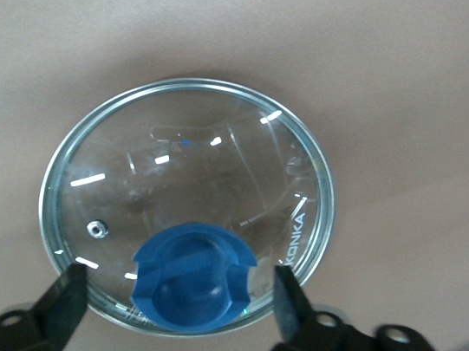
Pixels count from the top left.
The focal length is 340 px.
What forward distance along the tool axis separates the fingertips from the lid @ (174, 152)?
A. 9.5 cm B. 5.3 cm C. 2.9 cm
C
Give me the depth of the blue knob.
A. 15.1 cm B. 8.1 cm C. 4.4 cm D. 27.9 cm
A
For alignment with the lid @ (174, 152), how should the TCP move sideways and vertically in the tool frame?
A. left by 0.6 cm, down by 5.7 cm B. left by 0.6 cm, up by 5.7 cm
B
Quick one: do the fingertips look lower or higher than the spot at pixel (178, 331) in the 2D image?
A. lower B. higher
B
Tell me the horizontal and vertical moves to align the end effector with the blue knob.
right by 0.6 cm, up by 1.0 cm
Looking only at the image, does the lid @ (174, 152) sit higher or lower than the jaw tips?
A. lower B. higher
B
